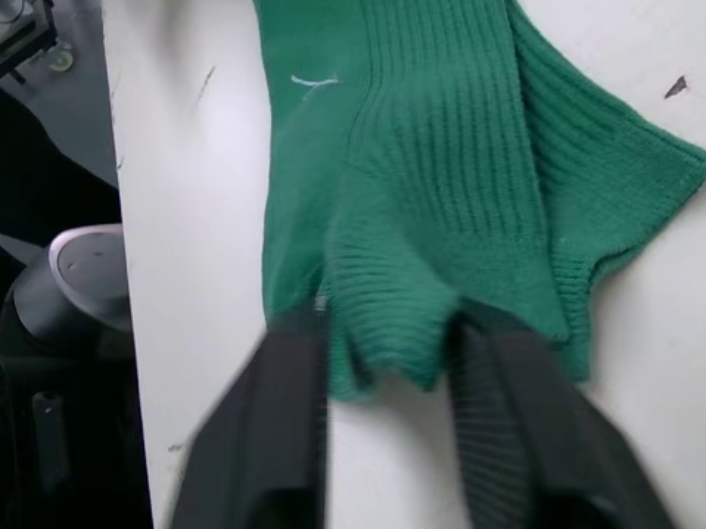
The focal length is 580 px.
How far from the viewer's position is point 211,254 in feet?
0.588

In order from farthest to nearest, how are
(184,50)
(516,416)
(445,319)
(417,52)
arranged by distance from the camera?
(184,50)
(417,52)
(445,319)
(516,416)

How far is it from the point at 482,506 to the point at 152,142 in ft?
0.589

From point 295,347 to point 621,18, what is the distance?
0.448ft

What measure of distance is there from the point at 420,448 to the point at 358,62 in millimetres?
112

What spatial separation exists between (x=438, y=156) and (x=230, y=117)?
9.3 cm

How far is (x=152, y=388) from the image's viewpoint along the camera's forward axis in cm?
16.7

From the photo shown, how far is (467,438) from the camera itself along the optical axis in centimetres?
8.2

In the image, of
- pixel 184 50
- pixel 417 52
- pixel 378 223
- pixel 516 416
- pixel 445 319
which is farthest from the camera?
pixel 184 50

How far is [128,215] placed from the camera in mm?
199

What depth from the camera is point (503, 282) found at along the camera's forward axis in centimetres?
12.6

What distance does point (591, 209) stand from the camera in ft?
0.437

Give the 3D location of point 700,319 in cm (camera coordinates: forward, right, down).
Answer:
(12.1, 7.2, 1.1)

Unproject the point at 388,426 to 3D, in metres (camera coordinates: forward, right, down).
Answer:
(0.136, 0.008, 0.038)

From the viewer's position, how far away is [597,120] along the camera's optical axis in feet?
0.453

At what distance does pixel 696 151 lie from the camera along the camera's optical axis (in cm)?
12.8

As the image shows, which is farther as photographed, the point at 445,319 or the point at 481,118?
the point at 481,118

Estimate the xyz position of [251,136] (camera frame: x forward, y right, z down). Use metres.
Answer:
(0.193, -0.035, -0.043)

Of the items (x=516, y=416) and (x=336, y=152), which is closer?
(x=516, y=416)

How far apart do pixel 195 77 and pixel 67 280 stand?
0.590 ft

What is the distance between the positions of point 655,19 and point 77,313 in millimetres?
314

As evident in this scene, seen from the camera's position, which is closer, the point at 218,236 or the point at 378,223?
the point at 378,223

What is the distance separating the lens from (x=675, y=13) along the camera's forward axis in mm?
151
